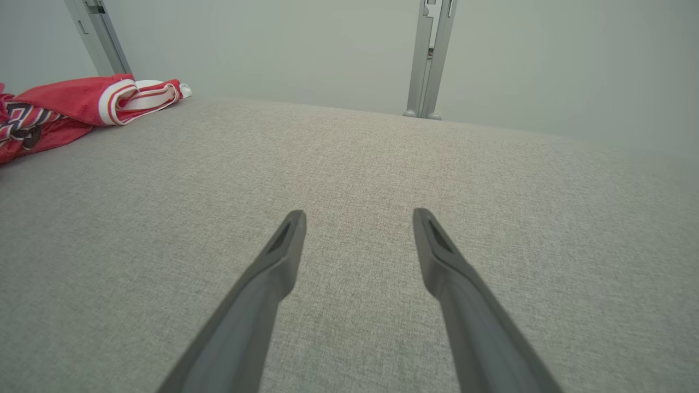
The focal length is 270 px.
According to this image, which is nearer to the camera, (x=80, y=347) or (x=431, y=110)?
(x=80, y=347)

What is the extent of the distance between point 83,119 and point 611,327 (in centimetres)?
54.5

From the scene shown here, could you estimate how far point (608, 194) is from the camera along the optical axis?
0.806 feet

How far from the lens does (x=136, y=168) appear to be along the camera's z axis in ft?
0.892

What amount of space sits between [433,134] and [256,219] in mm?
243

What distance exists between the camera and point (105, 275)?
18.0 cm

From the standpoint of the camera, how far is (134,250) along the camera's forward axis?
7.65 inches

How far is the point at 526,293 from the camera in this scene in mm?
166

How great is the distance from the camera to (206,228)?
20.8 cm

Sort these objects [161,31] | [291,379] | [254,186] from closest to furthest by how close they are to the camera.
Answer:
[291,379] → [254,186] → [161,31]

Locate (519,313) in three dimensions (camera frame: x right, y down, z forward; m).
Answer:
(0.101, 0.070, 0.158)

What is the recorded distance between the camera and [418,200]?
230 mm

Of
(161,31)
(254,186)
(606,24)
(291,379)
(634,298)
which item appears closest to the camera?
(291,379)

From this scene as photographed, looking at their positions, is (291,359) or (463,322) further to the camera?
(291,359)

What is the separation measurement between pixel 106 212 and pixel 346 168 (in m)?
0.214

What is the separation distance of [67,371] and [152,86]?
1.322 feet

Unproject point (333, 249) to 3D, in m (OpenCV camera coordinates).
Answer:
(-0.011, 0.038, 0.192)

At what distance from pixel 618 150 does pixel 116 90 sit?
2.151 ft

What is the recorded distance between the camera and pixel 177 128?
0.343 meters

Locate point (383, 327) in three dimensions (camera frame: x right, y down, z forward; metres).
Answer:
(0.019, 0.075, 0.152)

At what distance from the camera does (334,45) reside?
70.6 centimetres

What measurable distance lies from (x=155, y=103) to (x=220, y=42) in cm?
50.1

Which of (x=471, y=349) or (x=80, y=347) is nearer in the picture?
(x=471, y=349)
